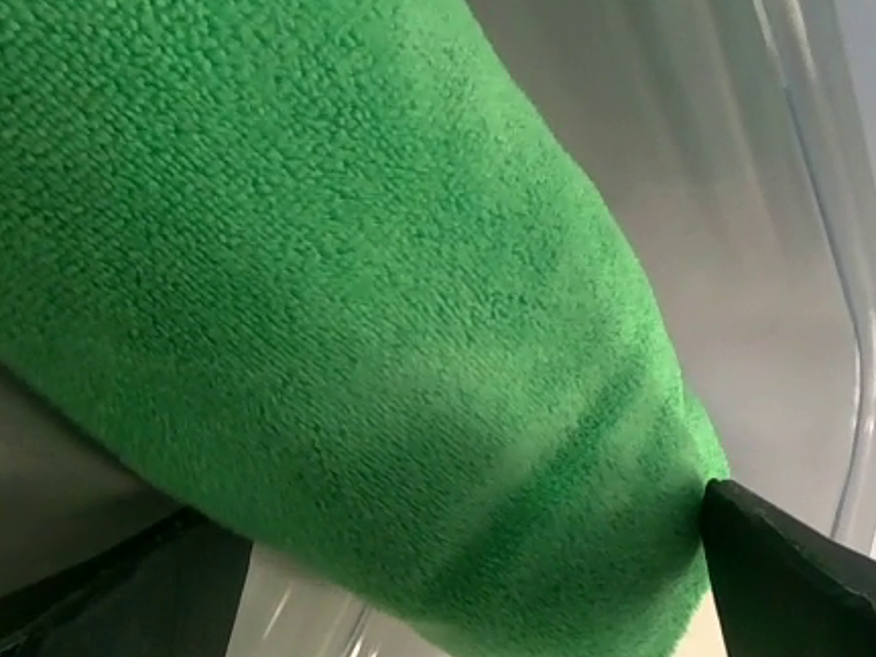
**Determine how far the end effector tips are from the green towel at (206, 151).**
8.5 centimetres

